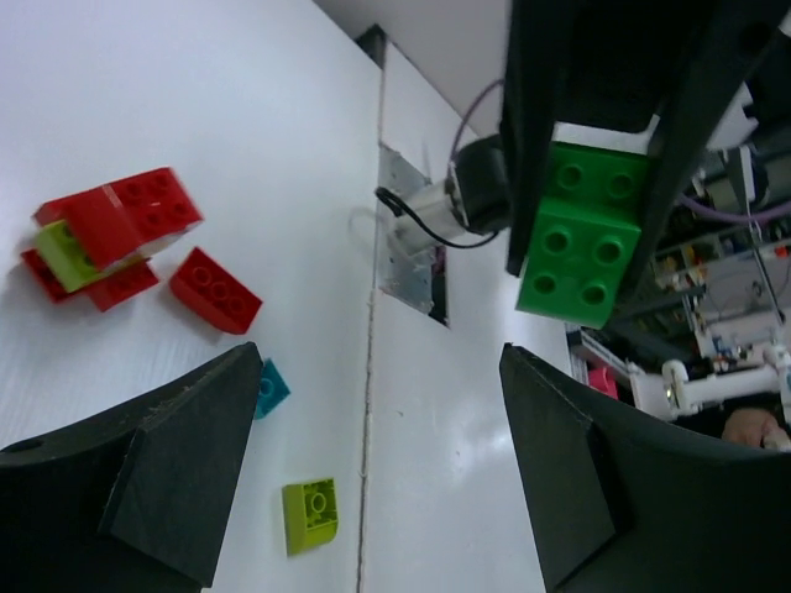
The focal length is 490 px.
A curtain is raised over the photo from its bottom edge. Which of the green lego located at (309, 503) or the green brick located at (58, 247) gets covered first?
The green lego.

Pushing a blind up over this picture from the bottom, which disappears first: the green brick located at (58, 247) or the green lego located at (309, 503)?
The green lego.

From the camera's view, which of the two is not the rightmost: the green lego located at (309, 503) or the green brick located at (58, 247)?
The green brick.

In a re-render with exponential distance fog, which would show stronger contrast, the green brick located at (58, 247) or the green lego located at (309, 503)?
The green brick.

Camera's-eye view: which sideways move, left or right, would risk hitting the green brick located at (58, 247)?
Left.

